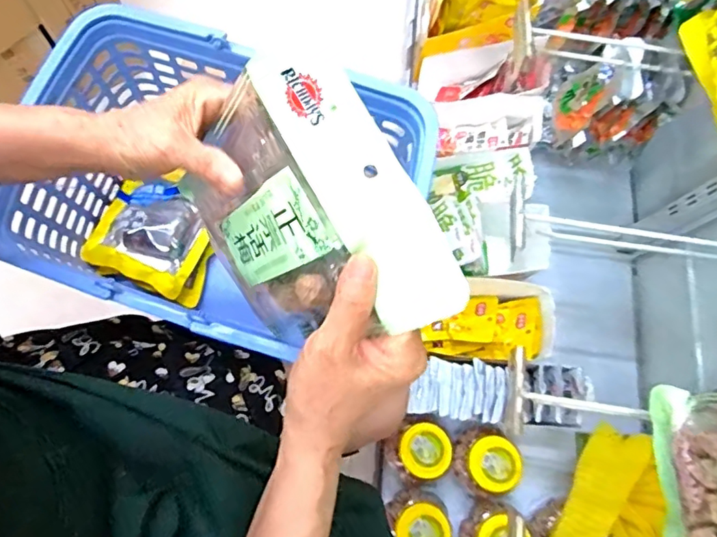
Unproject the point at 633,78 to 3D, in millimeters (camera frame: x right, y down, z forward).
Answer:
(326, -228, 667)

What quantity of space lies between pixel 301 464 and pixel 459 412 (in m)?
0.528

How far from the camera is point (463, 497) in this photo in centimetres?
87.3

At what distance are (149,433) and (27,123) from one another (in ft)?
0.915

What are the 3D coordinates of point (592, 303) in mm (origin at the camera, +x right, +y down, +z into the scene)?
(419, 61, 1024)

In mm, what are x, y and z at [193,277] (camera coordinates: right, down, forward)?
(-211, 12, 664)

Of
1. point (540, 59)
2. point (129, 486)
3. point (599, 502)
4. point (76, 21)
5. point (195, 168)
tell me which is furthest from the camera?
point (540, 59)

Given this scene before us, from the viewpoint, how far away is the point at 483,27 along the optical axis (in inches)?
36.09

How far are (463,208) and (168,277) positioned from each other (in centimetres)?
47.1

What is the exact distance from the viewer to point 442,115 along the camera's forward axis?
101.1 cm

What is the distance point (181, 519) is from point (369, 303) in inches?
12.11

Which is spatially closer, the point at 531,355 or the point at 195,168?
the point at 195,168

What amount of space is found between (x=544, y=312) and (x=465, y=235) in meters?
0.160

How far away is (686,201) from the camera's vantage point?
33.18 inches

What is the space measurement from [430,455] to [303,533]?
1.735 ft

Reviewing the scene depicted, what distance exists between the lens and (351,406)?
0.298 metres

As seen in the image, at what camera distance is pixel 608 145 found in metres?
1.022

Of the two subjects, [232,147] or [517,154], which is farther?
[517,154]

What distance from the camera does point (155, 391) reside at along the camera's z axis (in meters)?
0.480

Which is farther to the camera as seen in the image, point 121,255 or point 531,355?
point 531,355

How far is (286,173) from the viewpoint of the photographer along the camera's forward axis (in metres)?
0.295

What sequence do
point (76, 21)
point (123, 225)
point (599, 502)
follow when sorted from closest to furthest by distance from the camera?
point (76, 21) < point (123, 225) < point (599, 502)

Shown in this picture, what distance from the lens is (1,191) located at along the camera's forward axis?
1.518 ft
